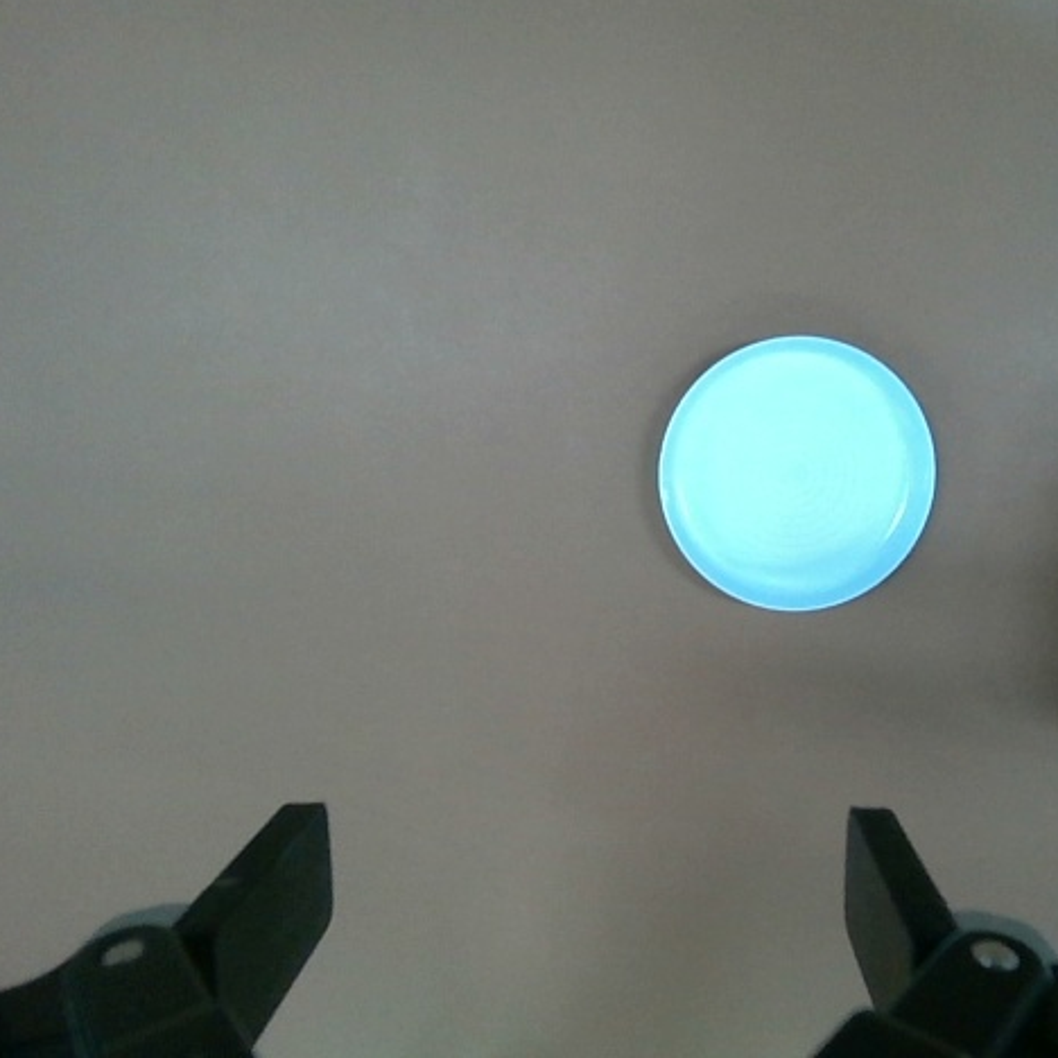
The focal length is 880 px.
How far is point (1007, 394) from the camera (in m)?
0.601
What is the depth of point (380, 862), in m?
0.654
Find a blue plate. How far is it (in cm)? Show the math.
Position in the image: (799, 457)
Opposite edges: (658, 472), (934, 472)
Span in pixels = 934 - 658 = 276 px
Physical span ≈ 18.7 cm
Distance from the camera = focal length × physical span / span in pixels = 880 × 18.7 / 276 = 59.6 cm
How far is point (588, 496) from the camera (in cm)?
61.8
